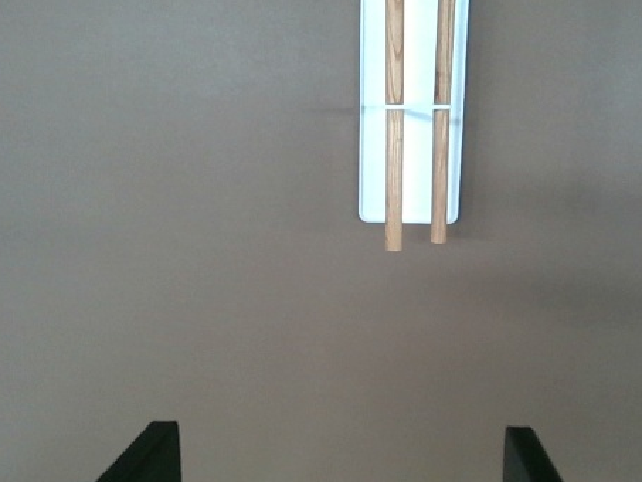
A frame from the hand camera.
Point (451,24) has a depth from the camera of 44.6 centimetres.
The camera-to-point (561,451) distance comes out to 62.9 centimetres.
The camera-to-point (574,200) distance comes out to 56.2 centimetres.
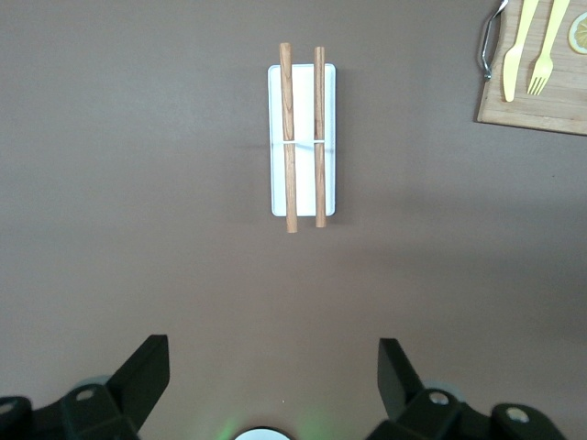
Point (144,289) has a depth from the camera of 65.1 centimetres.
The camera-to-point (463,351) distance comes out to 65.2 centimetres.
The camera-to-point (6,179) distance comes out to 61.7 centimetres.
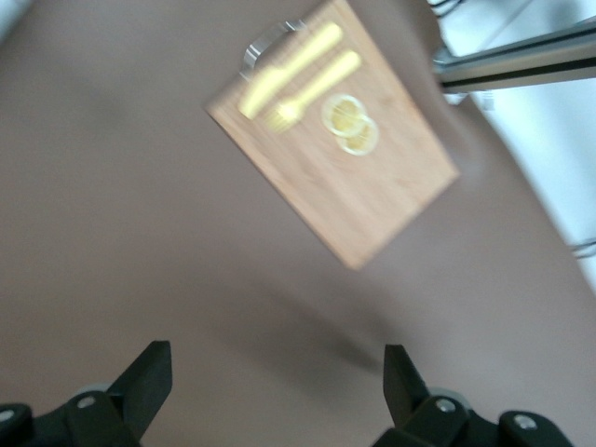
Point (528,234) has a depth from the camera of 68.5 centimetres.
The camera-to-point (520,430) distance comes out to 9.2 centimetres.
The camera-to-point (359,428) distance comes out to 70.9 centimetres.
